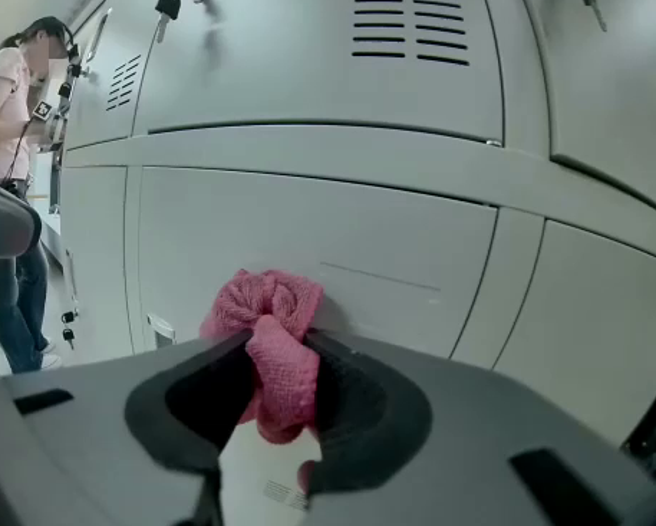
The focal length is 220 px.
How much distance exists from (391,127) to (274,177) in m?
0.070

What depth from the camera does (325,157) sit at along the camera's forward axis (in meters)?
0.109

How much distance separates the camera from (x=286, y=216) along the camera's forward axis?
121 millimetres

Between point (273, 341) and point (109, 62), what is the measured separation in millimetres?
391

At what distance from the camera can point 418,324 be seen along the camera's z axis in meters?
0.121

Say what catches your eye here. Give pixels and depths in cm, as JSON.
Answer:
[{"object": "cloth", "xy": [272, 335], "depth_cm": 9.8}]

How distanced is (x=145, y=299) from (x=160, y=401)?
7.11 inches

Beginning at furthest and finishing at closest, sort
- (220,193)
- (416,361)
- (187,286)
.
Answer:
(187,286) → (220,193) → (416,361)

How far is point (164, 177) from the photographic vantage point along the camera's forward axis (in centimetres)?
13.3

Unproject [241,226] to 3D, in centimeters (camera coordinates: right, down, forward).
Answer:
(-5.4, -2.3, 12.8)

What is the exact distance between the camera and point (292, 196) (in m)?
0.117

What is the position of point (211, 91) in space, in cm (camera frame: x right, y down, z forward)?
(-7.8, -12.1, 10.9)

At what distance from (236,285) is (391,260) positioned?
3.31 inches

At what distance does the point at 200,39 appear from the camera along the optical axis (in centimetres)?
9.8

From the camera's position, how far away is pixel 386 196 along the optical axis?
10.8cm

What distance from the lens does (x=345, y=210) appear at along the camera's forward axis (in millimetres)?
114

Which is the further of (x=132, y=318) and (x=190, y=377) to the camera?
(x=132, y=318)

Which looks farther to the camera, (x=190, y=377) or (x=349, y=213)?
(x=349, y=213)
